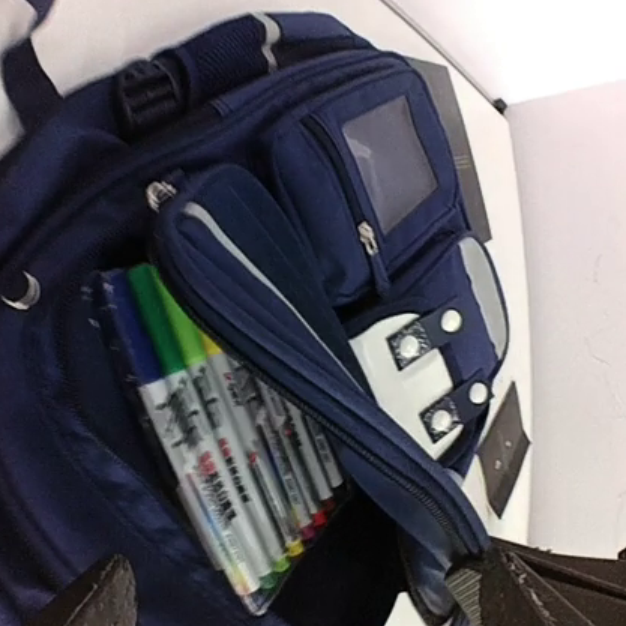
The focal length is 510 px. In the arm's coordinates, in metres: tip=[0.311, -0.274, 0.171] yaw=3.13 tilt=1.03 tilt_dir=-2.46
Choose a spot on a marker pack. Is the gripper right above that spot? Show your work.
Marker pack: at (224, 451)
Spot straight below the gripper: (80, 496)
Gap right in the picture ≈ 0.054 m
Gap up in the picture ≈ 0.015 m
Picture right, in the arm's axes = (cos(yaw), sin(yaw)) = (cos(3.13), sin(3.13)) = (-1.000, 0.012)
Picture up, in the arm's axes = (-sin(yaw), cos(yaw)) = (-0.012, -1.000)
Move = gap right · picture right + gap up · picture up = 0.054 · (-1.000, 0.012) + 0.015 · (-0.012, -1.000) = (-0.054, -0.014) m
Target = tip + move = (0.311, -0.274) + (-0.054, -0.014) = (0.257, -0.288) m
Length of the move = √((-0.054)² + (-0.014)²) = 0.056 m
Lined up (within 0.02 m)? 0.056 ≥ 0.02, so no
